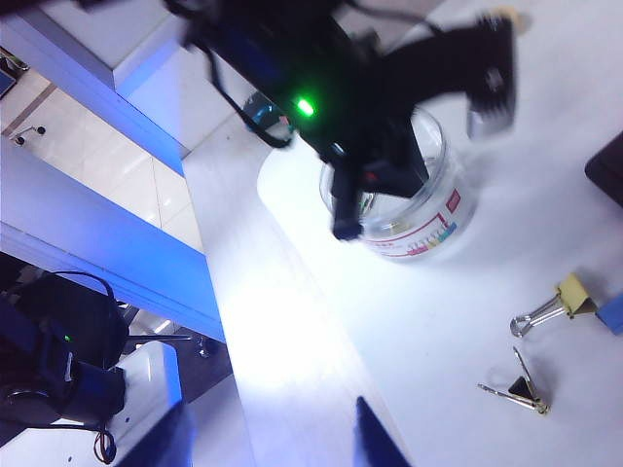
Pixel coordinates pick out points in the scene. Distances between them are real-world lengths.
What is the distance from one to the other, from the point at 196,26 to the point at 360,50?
0.292 feet

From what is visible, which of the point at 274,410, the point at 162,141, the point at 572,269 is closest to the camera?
the point at 572,269

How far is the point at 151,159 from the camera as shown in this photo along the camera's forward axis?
2.470 meters

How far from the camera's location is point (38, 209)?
66.5cm

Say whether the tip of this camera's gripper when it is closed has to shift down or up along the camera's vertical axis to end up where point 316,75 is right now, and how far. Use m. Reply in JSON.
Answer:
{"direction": "up", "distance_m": 0.120}

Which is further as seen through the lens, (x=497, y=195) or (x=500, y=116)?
(x=497, y=195)

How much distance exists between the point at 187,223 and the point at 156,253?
3.913 ft

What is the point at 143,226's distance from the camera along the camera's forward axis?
81.8 cm

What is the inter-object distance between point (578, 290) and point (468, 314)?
68 millimetres

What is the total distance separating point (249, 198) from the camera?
1.898ft

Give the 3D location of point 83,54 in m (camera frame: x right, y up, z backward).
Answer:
(-0.304, 0.230, -0.577)

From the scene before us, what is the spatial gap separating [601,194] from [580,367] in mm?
111

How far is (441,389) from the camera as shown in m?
0.284

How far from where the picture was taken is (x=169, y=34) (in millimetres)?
587

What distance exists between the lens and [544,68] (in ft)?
1.153

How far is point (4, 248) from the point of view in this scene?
66.6 centimetres

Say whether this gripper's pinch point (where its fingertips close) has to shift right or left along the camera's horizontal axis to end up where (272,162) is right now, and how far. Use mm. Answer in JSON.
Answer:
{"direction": "left", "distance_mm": 42}

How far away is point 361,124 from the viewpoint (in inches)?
9.82

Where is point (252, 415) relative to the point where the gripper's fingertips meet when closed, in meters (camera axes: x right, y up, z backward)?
(-0.053, -0.138, -0.327)

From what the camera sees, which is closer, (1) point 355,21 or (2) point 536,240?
(2) point 536,240

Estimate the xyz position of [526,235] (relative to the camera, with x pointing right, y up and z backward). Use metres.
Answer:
(0.140, -0.003, -0.298)

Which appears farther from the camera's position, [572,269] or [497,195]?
[497,195]

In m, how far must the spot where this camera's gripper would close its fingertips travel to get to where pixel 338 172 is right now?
0.178

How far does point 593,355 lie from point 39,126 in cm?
458.6

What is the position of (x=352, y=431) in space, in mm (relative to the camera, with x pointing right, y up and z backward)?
(29, -162, -361)

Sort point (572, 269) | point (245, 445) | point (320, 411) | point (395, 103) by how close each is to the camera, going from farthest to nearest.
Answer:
1. point (245, 445)
2. point (320, 411)
3. point (572, 269)
4. point (395, 103)

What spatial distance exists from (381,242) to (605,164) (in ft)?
0.480
